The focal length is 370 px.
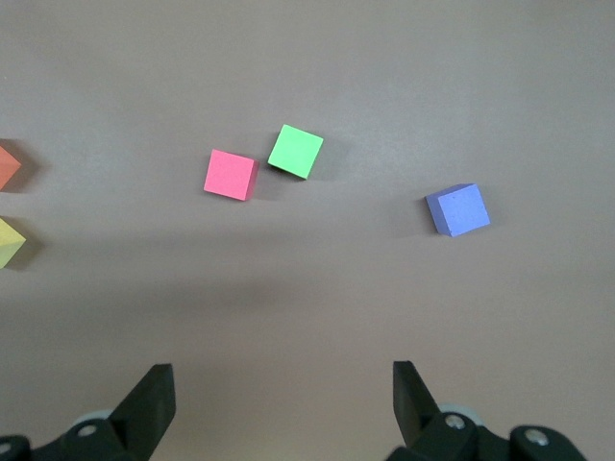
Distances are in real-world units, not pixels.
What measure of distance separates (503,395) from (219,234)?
54.4cm

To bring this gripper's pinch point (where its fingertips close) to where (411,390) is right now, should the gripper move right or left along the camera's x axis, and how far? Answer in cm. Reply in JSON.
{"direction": "right", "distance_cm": 4.5}

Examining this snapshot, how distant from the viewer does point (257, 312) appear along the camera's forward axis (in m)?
0.608

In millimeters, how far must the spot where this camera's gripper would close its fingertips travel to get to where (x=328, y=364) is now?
485

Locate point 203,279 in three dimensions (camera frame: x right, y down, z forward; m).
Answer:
(-0.173, 0.076, 0.602)

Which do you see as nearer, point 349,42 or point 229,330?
point 349,42

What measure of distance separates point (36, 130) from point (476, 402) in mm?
840

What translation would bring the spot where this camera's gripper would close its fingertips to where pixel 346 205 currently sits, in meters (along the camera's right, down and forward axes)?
(0.068, -0.102, 0.422)

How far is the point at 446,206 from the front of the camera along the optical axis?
0.526m

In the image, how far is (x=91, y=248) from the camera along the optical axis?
59.6cm

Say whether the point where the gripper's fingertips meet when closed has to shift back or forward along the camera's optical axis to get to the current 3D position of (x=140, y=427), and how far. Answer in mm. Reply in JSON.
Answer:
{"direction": "back", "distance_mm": 44}

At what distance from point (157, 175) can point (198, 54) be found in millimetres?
194

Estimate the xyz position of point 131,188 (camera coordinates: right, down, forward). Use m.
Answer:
(-0.282, -0.068, 0.584)

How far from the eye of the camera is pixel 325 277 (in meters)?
0.600

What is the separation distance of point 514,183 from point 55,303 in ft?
2.513

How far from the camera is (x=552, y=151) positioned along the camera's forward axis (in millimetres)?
569

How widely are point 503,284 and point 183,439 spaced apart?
1.968 feet

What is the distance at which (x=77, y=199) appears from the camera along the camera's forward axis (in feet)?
1.923

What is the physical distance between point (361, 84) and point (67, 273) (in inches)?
21.95

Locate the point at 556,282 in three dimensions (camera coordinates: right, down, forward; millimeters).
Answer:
(400, 82, 596)

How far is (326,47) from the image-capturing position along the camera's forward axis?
554 millimetres

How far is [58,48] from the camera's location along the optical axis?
0.555 meters

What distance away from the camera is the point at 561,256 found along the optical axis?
1.938ft
